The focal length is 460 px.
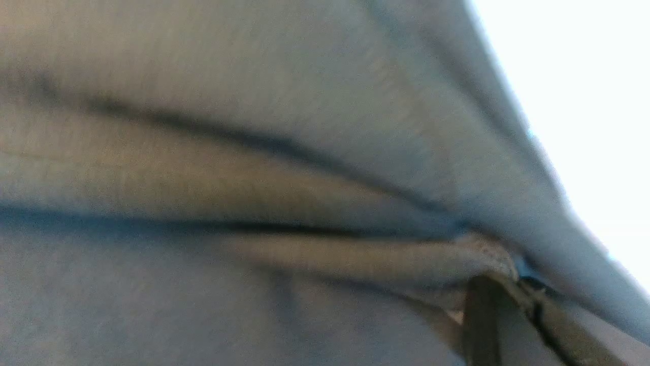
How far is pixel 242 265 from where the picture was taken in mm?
127

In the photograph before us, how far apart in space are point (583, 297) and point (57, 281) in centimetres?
14.1

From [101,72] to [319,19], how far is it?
57 millimetres

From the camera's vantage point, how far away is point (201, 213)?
121mm

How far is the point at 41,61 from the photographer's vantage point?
11.6cm

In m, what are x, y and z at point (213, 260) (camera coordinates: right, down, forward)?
(-0.033, 0.019, 0.126)

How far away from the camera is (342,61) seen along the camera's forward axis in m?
0.123

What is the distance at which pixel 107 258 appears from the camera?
0.125m

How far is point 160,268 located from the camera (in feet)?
0.412

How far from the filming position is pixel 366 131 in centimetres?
12.0

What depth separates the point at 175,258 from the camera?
0.414ft

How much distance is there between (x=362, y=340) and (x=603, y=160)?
90mm

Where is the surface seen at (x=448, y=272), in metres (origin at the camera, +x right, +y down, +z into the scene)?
(0.031, 0.022, 0.125)

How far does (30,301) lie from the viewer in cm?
12.1

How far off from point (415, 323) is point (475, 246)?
0.027 m

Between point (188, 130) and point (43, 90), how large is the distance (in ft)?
0.123

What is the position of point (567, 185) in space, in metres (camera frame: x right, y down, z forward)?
(0.070, -0.002, 0.138)

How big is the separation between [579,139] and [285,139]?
0.288 ft
